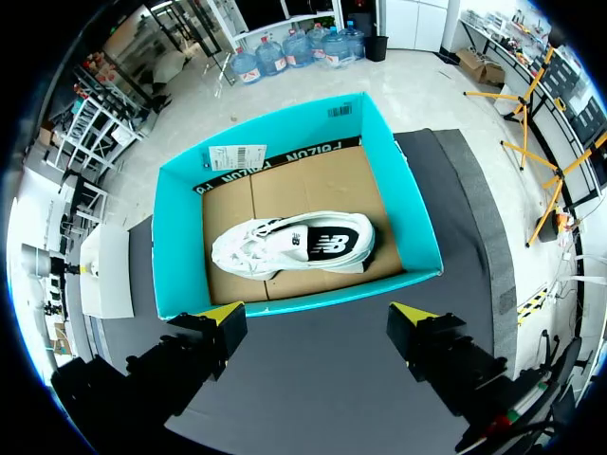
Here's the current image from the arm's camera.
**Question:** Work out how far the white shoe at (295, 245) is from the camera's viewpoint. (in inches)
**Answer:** 10.9in or so.

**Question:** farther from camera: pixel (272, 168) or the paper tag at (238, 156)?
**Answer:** It would be pixel (272, 168).

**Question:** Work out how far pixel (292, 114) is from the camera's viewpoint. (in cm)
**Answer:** 27.6cm, roughly.

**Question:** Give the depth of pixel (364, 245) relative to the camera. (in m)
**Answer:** The depth is 0.243m.

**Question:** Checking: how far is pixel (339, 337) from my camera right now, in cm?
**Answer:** Approximately 32.4cm.

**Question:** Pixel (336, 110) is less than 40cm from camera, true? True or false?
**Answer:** true

